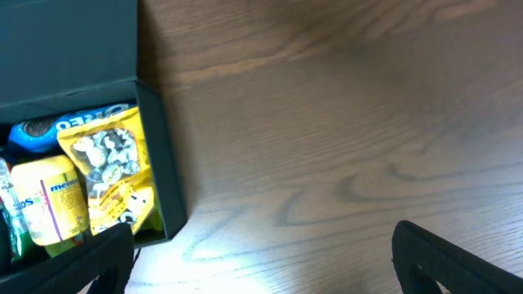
**Along the gripper's pointing direction, would the yellow snack packet lie beyond a 44 cm advance? (Y/N)**
N

**If the gripper moves 39 cm in the direction it points, is it still short of the Oreo pack, or not? (Y/N)**
N

**How far apart sideways are the gripper tips and the yellow snack packet, and in what direction? A rough figure will do.**
18 cm to the left

